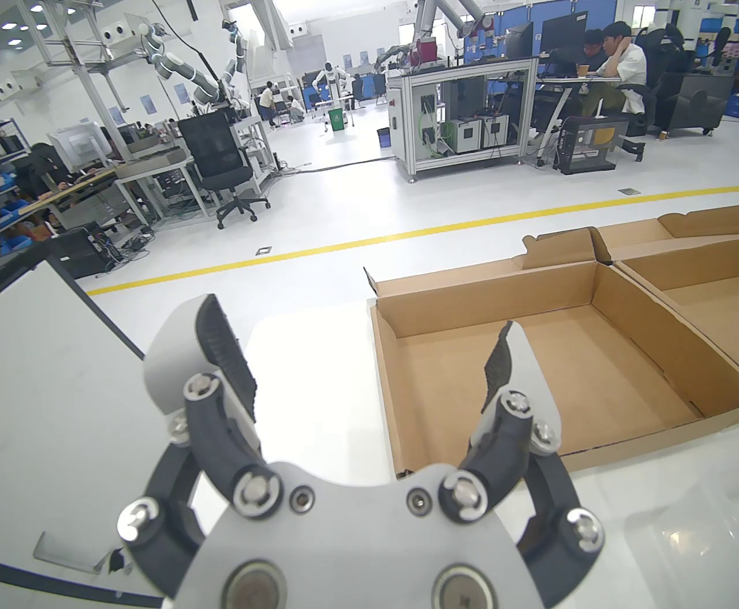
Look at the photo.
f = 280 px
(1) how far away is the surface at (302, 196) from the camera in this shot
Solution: 3.12 m
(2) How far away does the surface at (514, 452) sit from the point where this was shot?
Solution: 0.07 m
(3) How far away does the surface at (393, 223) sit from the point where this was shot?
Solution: 2.26 m
